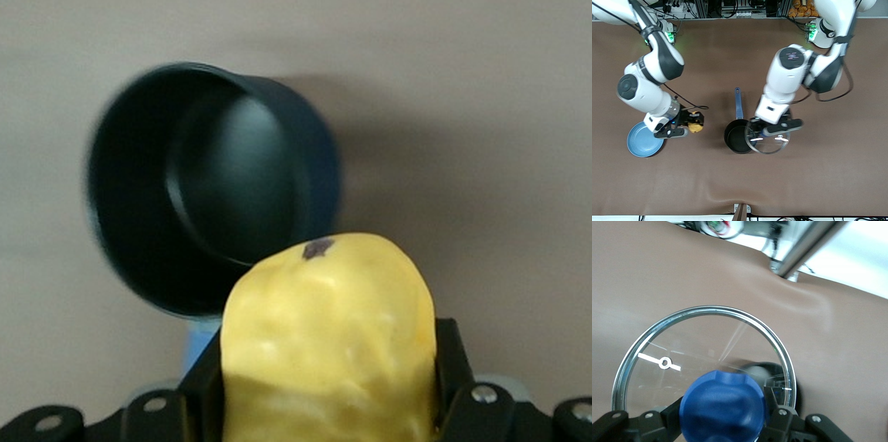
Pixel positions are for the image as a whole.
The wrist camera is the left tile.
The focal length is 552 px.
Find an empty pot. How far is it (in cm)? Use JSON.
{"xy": [200, 186], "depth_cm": 45.2}
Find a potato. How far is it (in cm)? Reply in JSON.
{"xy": [327, 356], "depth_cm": 11.7}
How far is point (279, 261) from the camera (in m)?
0.135
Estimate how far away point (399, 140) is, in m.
0.395
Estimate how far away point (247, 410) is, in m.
0.122
